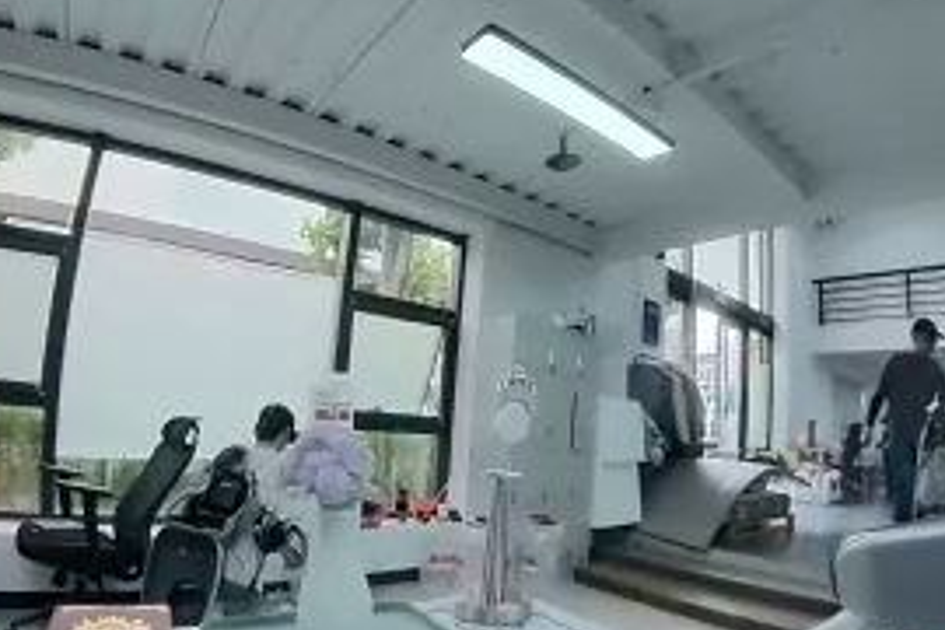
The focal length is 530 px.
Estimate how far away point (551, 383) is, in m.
3.655
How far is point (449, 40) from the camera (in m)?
2.188
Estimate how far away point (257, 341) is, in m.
3.057
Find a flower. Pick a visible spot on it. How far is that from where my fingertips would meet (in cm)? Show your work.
Where the fingertips would meet: pixel (548, 627), depth ≈ 11.0 cm
Flower: pixel (327, 463), depth ≈ 62.8 cm
Ahead = object depth - fingertip depth = 62.8 - 11.0 = 51.8 cm
Right of the fingertips ≈ -23.7 cm
Down from the fingertips ≈ 4.4 cm
Straight-line distance = √(ahead² + right² + down²) = √(51.8² + (-23.7)² + 4.4²) = 57.1 cm
